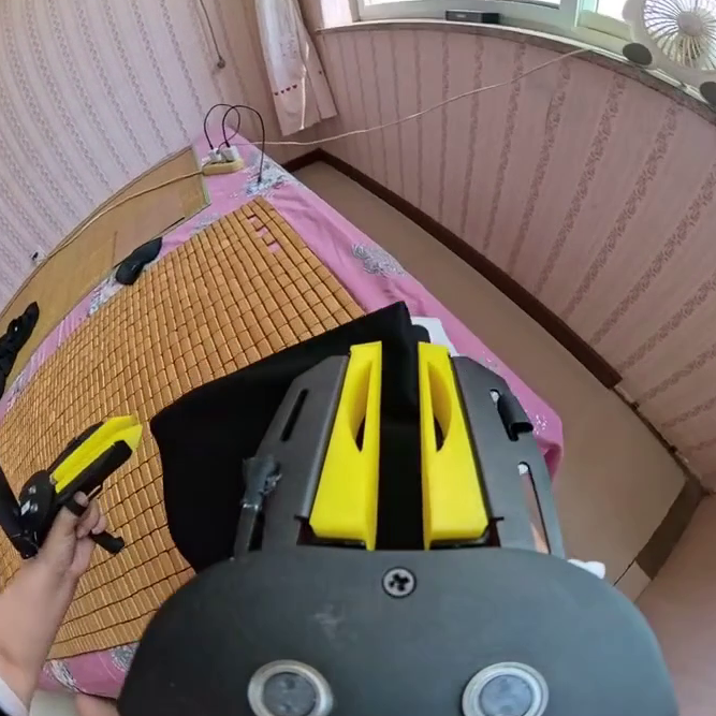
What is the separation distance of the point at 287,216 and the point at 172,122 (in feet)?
4.153

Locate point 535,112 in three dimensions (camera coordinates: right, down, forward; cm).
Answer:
(41.7, -61.2, 49.8)

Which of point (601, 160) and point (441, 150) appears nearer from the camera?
point (601, 160)

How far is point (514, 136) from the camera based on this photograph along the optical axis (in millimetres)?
607

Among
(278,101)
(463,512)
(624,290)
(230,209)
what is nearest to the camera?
(463,512)

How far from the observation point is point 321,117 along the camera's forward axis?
4.582 ft

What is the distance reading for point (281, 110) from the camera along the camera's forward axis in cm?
131.9

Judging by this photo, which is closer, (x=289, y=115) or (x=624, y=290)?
(x=624, y=290)

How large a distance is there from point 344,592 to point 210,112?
2.013m

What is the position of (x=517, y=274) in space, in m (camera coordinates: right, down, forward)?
(0.581, -0.307, 0.965)

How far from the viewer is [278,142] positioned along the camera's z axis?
160.3 centimetres

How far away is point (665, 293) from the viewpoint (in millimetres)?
475

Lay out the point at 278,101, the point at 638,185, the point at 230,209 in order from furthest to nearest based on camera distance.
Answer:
1. the point at 278,101
2. the point at 230,209
3. the point at 638,185

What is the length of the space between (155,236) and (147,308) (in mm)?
366

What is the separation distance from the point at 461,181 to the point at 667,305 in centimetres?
79.3

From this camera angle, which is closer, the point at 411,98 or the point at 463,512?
the point at 463,512

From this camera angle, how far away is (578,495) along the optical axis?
737 millimetres

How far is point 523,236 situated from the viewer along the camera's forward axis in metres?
0.830

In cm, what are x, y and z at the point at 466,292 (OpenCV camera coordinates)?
(43.4, -26.4, 113.4)

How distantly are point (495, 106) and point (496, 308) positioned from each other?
2.373 feet

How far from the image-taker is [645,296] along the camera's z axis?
1.760 ft

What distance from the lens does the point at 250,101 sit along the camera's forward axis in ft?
4.263

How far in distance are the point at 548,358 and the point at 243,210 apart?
1145 mm
